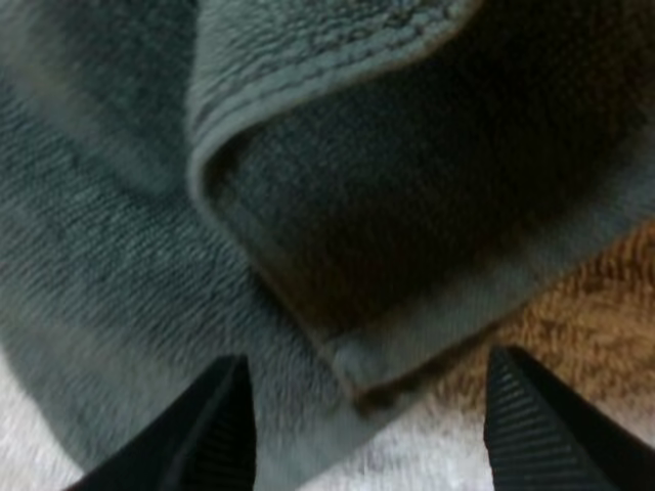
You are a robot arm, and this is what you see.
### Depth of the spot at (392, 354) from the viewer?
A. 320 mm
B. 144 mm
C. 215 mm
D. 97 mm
B. 144 mm

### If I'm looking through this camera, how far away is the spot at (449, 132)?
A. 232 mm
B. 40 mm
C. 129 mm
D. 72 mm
C. 129 mm

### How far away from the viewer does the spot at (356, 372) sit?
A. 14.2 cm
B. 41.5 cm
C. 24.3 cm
A. 14.2 cm

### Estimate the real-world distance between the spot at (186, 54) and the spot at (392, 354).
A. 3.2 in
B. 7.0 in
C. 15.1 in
A. 3.2 in

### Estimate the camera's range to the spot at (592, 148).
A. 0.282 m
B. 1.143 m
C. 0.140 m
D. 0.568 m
C. 0.140 m

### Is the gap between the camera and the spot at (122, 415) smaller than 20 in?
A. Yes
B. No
A. Yes

